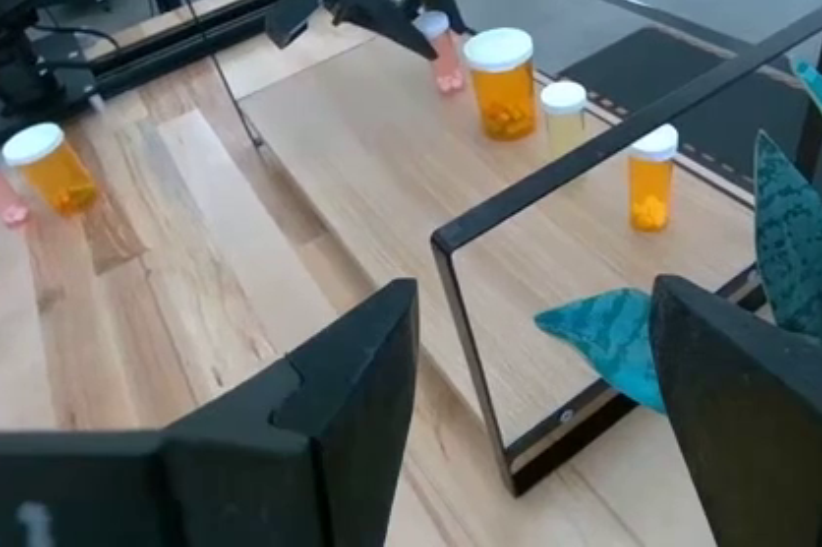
the small orange bottle near (651, 174) lateral side vs the fingertips = right
the small pinkish bottle near (441, 52) left-right relation to gripper = left
gripper tip distance to the pale bottle near (563, 105) = 283 millimeters
the small orange bottle near (651, 174) along-axis distance ahead of gripper = 233 millimeters
gripper approach distance the small pinkish bottle near (441, 52) = 403 millimeters
